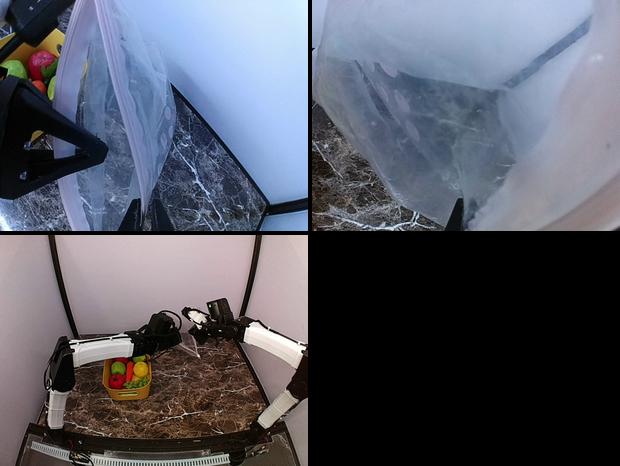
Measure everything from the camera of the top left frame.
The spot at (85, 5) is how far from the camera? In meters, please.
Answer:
0.070 meters
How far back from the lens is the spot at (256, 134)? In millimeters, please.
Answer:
426 millimeters
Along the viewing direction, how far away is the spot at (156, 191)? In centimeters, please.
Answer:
35.3 centimeters
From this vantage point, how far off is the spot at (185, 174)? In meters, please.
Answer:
0.397 meters
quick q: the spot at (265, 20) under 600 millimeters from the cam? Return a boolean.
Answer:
true
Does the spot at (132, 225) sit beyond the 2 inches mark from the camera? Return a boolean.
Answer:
true
